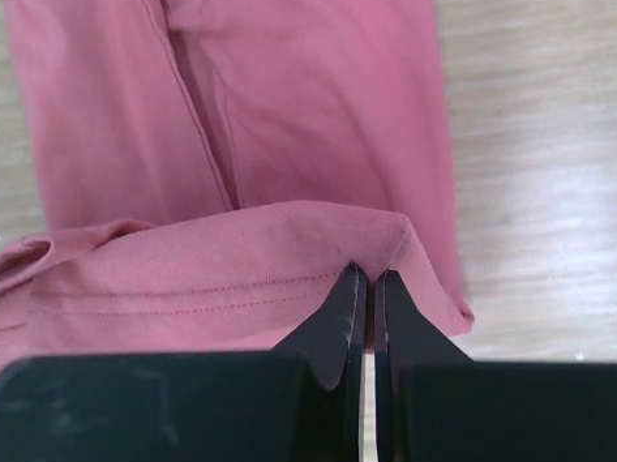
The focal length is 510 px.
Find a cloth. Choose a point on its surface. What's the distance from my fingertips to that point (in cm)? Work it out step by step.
Where the fingertips would meet: pixel (371, 281), depth ≈ 14.9 cm
Cloth: pixel (227, 64), depth ≈ 28.1 cm
Forward = object depth − fingertip depth = 28.1 − 14.9 = 13.2 cm
Right of the fingertips ≈ -8.2 cm
Down from the fingertips ≈ -10.4 cm
Total distance = √(forward² + right² + down²) = √(13.2² + (-8.2)² + (-10.4)²) = 18.7 cm
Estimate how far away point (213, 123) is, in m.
0.288
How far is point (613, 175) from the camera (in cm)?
27.9
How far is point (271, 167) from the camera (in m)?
0.287
